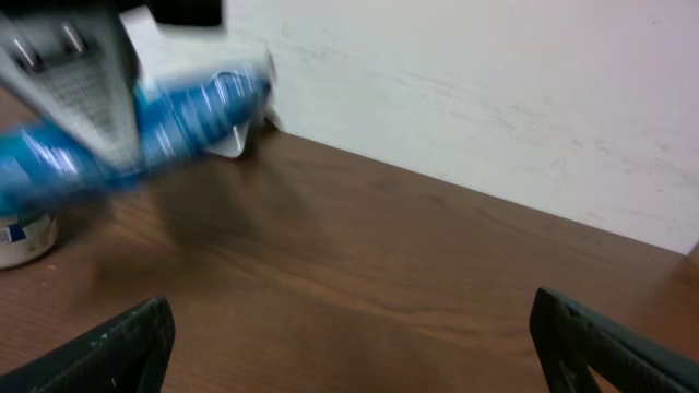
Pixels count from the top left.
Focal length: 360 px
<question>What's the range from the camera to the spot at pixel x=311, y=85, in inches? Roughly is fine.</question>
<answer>Roughly 23 inches.</answer>
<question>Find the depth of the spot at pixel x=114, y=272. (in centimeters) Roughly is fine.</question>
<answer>Roughly 29 centimeters.</answer>
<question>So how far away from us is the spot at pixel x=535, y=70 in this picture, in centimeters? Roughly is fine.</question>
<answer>Roughly 51 centimeters.</answer>
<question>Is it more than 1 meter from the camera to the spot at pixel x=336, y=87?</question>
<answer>No.</answer>
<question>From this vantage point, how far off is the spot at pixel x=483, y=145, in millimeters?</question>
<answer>Roughly 578 millimeters.</answer>
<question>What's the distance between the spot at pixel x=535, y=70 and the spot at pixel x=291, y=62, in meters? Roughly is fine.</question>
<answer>Roughly 0.37 meters.</answer>
